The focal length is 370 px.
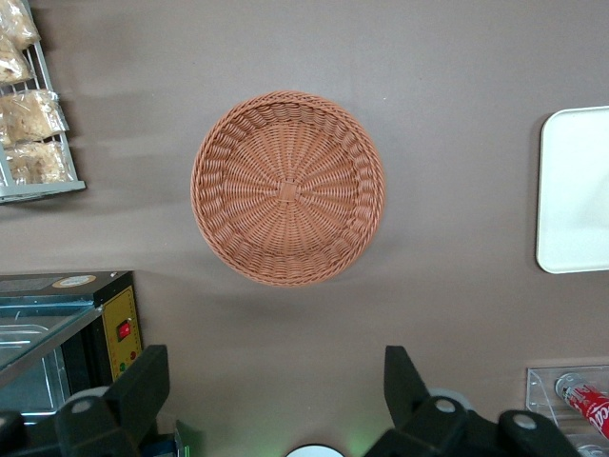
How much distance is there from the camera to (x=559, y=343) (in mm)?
648

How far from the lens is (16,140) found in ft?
1.851

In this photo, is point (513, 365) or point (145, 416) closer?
point (145, 416)

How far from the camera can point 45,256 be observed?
0.639 m

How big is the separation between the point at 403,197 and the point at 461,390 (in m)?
0.373

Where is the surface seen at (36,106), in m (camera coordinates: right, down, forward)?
(-0.407, -0.192, 0.552)

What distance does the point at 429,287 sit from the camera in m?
0.634

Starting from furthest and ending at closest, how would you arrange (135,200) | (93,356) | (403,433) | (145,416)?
(135,200), (93,356), (145,416), (403,433)

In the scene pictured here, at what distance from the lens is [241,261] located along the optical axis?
0.590 m

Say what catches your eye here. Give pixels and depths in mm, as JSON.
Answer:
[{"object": "round reddish-brown wicker basket", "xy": [286, 187], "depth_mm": 594}]

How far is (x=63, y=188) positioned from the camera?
566mm

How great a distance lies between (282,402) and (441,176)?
1.613ft

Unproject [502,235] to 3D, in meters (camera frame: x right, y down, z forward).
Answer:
(0.327, 0.004, 0.613)

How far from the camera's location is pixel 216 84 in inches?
22.75

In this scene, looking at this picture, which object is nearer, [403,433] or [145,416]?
[403,433]

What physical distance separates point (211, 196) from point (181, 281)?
16.7 cm

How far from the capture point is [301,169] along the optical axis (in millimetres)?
588

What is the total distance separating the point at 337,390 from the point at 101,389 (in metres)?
0.388
